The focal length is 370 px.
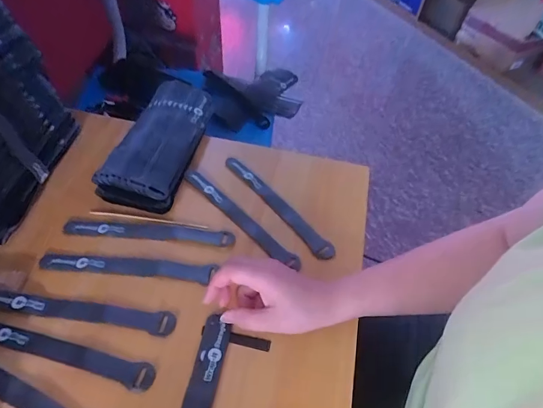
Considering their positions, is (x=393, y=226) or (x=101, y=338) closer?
(x=101, y=338)

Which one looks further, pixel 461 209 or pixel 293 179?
pixel 461 209

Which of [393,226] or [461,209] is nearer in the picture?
[393,226]

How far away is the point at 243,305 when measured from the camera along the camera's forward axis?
1.273 feet

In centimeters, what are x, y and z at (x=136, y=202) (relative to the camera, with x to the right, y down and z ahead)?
(-16.7, -0.2, 46.2)

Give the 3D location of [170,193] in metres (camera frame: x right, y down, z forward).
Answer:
(-0.126, -0.013, 0.467)

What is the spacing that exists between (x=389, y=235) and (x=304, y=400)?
33.37 inches

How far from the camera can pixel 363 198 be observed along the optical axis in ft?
2.005

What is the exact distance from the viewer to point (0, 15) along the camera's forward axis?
0.446 m

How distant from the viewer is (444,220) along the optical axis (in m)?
1.266

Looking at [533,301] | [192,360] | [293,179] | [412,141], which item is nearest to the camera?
[533,301]

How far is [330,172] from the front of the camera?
58.2 centimetres

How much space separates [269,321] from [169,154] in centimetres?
26.0

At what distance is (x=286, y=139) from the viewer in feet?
4.438

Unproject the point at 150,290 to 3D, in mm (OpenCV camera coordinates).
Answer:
(-132, 94, 407)

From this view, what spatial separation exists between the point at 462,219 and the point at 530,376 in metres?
1.229

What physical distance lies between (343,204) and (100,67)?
66.3 cm

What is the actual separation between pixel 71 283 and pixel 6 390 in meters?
0.109

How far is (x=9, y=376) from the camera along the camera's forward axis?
353 millimetres

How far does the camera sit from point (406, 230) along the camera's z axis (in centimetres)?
116.8

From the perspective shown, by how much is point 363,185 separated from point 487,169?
1.452 m

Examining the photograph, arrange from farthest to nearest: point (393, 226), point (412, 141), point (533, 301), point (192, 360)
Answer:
point (412, 141) → point (393, 226) → point (192, 360) → point (533, 301)

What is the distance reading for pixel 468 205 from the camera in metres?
1.353
